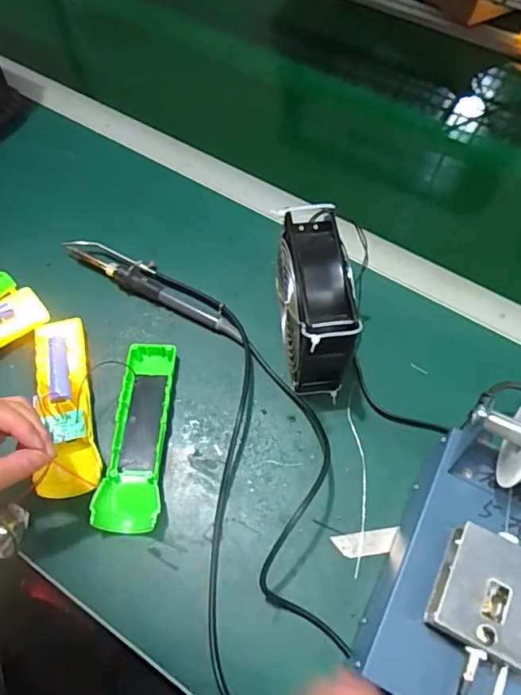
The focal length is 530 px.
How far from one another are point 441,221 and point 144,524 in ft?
2.408

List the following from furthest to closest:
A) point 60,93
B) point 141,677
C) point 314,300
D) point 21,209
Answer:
1. point 60,93
2. point 21,209
3. point 141,677
4. point 314,300

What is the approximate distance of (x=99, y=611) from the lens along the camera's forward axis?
0.393 metres

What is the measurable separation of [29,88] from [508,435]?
0.678m

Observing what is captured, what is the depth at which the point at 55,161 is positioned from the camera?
60.9 centimetres

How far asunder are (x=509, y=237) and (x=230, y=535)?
729 millimetres

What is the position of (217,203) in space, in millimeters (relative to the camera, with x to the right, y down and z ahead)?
(-47, -157, 577)

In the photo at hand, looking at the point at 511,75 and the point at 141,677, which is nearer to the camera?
the point at 141,677

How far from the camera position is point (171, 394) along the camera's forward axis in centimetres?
47.3

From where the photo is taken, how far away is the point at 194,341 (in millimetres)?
502

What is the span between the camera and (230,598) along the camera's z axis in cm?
39.9

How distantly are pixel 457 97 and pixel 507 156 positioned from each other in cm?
13.2

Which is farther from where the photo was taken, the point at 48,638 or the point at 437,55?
the point at 437,55

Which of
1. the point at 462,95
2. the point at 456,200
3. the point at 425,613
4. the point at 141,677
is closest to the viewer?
the point at 425,613

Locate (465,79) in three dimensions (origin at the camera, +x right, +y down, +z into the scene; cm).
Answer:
(29.0, -37.8, 74.2)

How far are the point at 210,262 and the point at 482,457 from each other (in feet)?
1.033

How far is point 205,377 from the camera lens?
0.487 meters

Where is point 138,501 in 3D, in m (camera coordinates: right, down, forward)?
(-0.098, 0.123, 0.422)

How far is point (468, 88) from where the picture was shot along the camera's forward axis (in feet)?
2.436

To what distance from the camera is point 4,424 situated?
0.337 metres

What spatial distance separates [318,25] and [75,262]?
0.576m

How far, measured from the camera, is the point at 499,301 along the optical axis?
52.3cm
